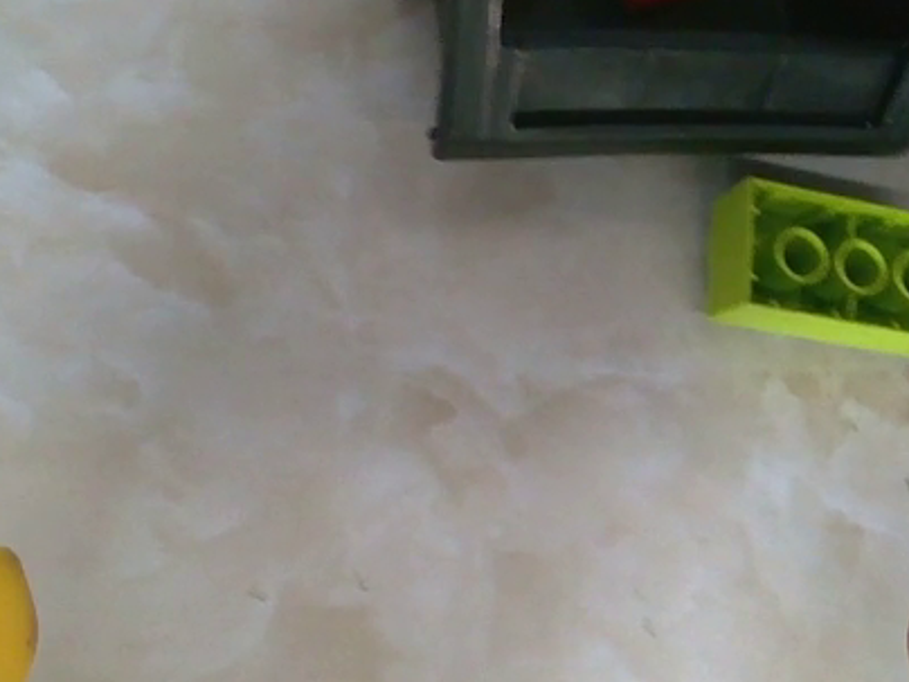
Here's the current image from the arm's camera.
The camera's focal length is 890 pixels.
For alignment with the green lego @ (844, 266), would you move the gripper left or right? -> Right, that's it.
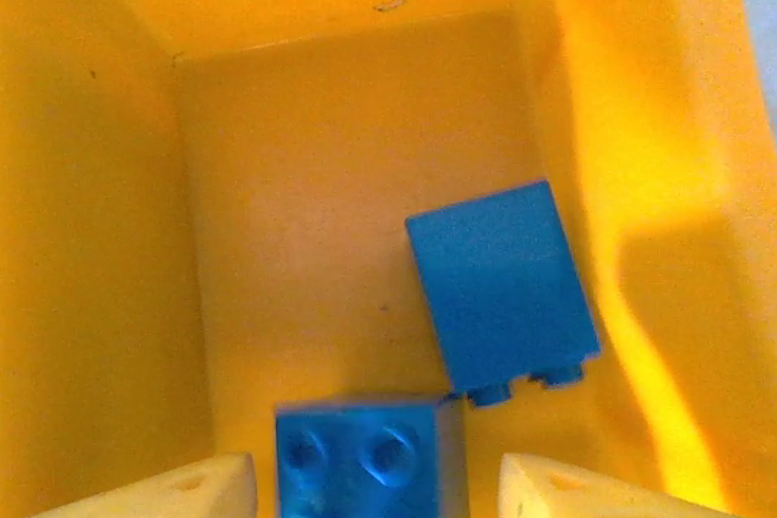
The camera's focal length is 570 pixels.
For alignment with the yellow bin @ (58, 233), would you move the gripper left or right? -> Left, that's it.
